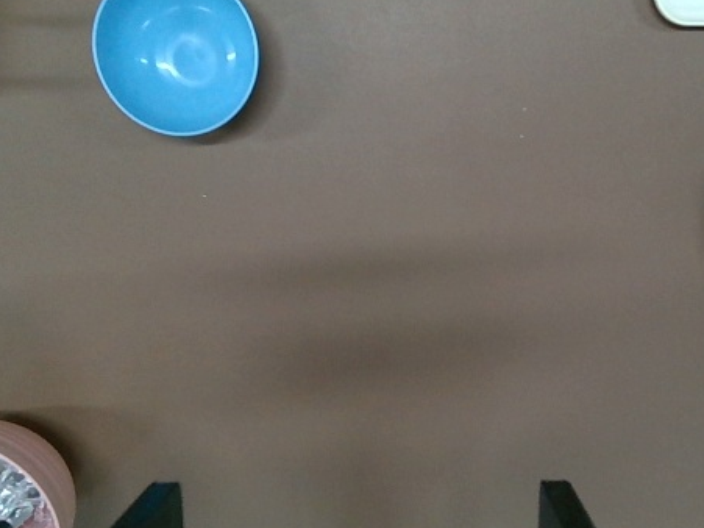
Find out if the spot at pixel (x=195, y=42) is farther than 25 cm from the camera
yes
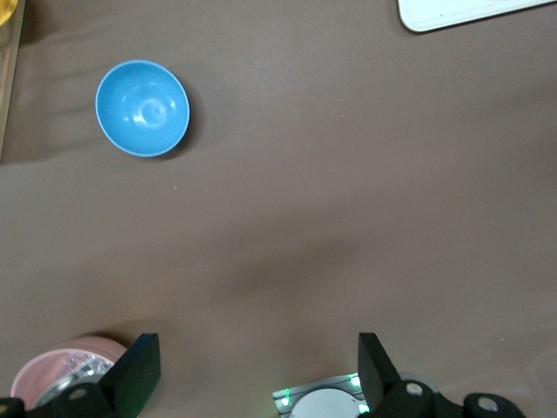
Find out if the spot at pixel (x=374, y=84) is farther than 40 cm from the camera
yes
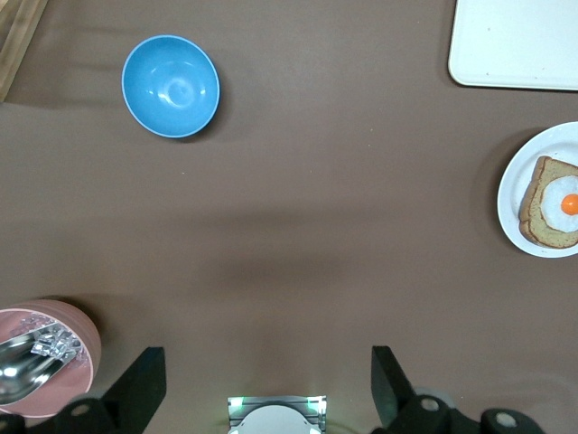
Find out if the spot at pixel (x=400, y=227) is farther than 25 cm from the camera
yes
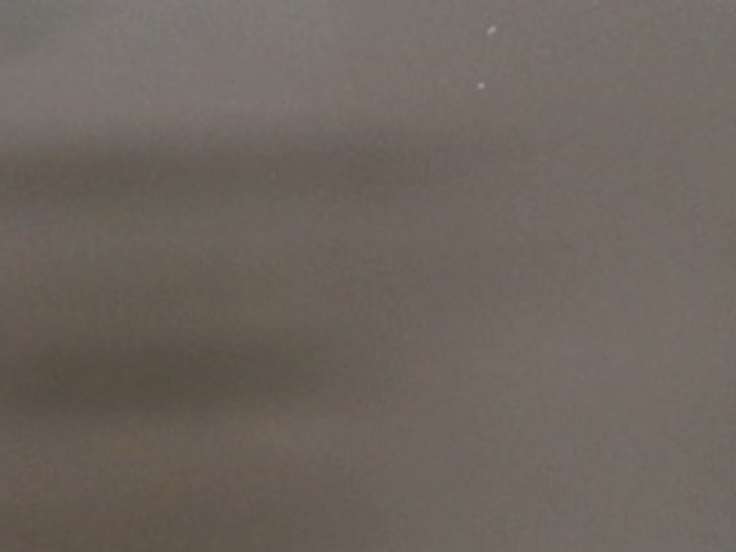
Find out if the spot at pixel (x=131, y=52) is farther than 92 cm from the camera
no
